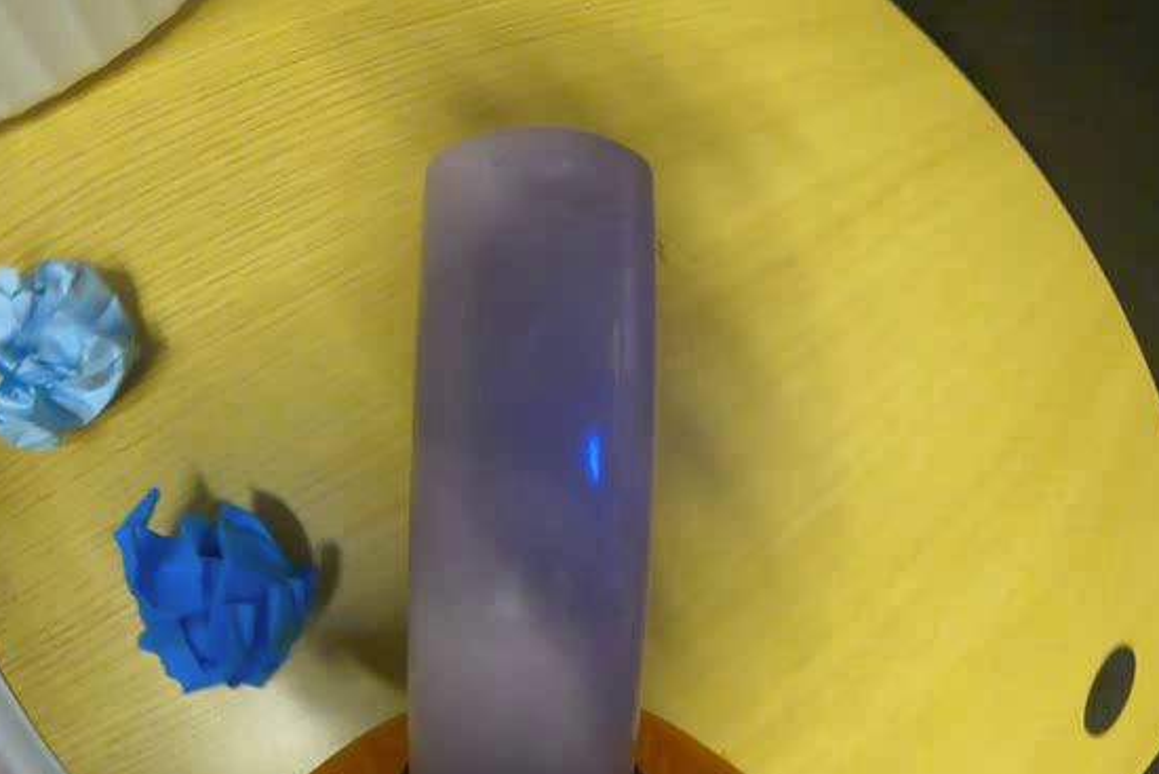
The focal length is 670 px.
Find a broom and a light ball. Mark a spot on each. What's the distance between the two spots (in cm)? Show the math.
Broom: pixel (529, 481), depth ≈ 8.8 cm
Light ball: pixel (49, 346), depth ≈ 12.8 cm
Difference in the image plane ≈ 11.1 cm
Depth difference = 12.8 - 8.8 = 4.0 cm
Straight-line distance = √(difference in the image plane² + depth difference²) = √(11.1² + 4.0²) = 11.8 cm
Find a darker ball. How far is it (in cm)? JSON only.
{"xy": [211, 593], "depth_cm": 12.9}
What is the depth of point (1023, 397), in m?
0.22
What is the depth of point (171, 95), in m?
0.16
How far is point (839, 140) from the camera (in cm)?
20.9
